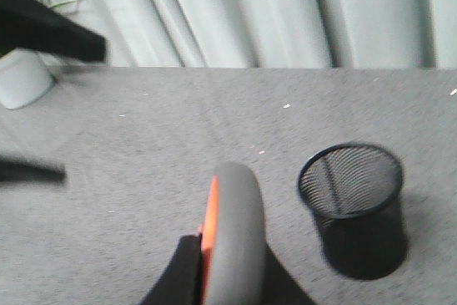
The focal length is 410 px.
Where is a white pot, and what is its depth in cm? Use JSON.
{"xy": [11, 73], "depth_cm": 100.0}
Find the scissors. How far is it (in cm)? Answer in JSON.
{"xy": [232, 203], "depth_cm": 8.2}
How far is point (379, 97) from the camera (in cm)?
57.0
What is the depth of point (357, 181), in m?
0.40
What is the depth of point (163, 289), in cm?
8.3
